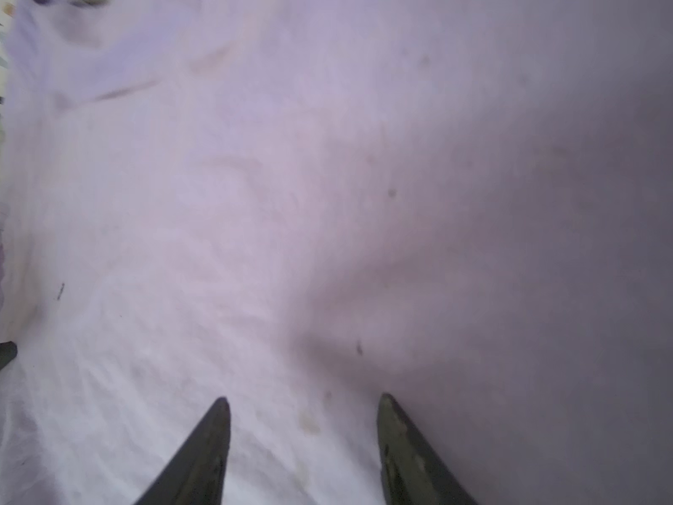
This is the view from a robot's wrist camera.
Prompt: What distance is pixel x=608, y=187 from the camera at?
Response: approximately 8.1 cm

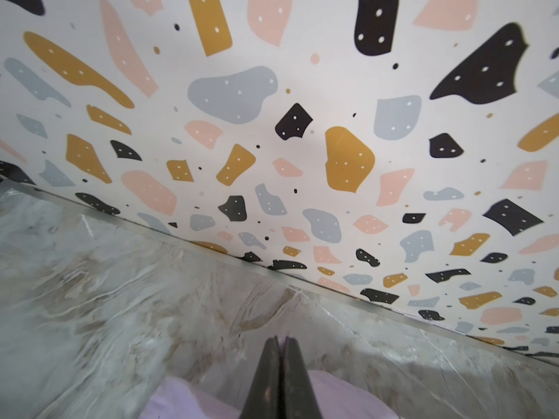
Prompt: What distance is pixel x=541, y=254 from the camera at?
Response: approximately 23.1 cm

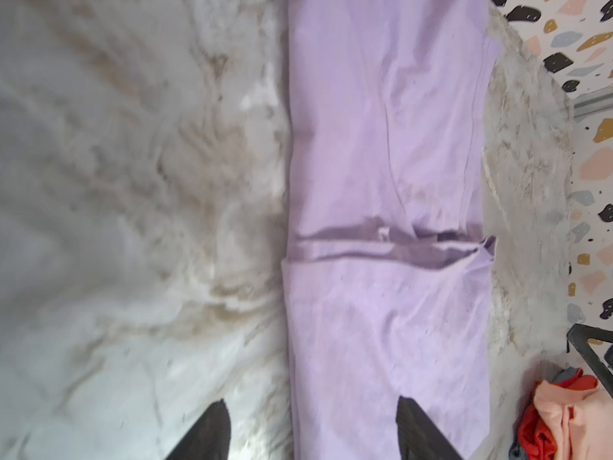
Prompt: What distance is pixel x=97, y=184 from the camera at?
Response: approximately 12.3 cm

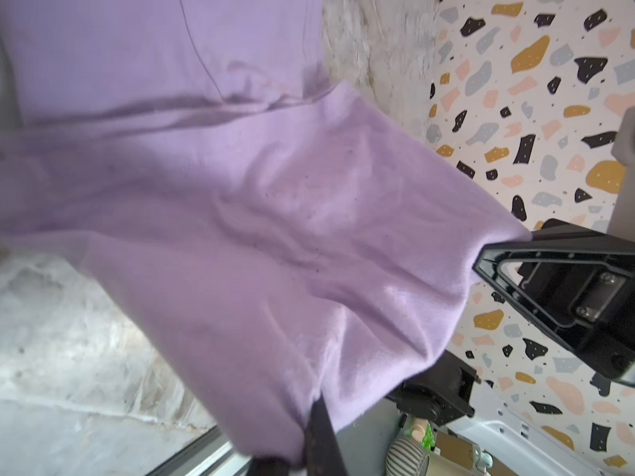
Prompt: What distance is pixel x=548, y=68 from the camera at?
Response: approximately 53.6 cm

